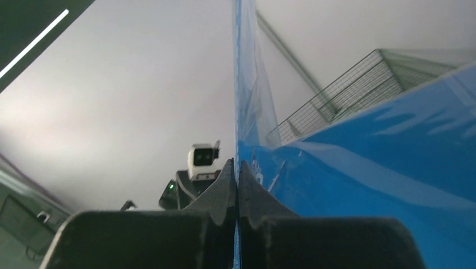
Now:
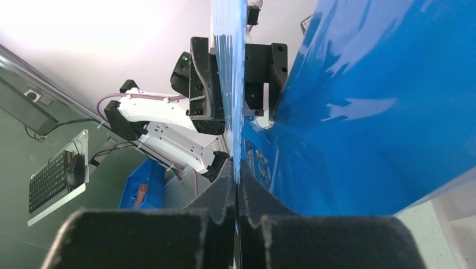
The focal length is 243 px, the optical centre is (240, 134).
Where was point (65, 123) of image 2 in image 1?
hidden
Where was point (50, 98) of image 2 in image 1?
[57, 218]
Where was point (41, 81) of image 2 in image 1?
[53, 203]
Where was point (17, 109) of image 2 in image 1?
[26, 232]
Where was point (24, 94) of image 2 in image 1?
[37, 216]
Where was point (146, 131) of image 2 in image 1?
hidden
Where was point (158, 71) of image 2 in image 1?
[155, 183]
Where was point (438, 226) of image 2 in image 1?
out of view
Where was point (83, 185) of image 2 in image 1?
out of view
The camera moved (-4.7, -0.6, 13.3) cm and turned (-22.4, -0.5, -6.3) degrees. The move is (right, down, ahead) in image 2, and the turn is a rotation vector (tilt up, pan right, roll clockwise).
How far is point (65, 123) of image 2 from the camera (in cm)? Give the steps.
Match in image 1: hidden, so can't triangulate
Depth: about 82.8 cm
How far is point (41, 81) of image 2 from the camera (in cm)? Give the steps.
Match in image 1: (53, 203)
Lens distortion: small
Without the rotation = (53, 203) rotated by (22.4, 0.5, 6.3) degrees = (58, 86)
Shift in x = 58 - 41 = 17 px
Pixels from centre = 58 - 240 = -182 px
Depth = (focal length * move right - pixels from centre * move ahead) / shift = (243 * (-4.7) - (-182) * 13.3) / 17 = (-1142.1 - (-2420.6)) / 17 = 1278.5 / 17 = 75.2 cm
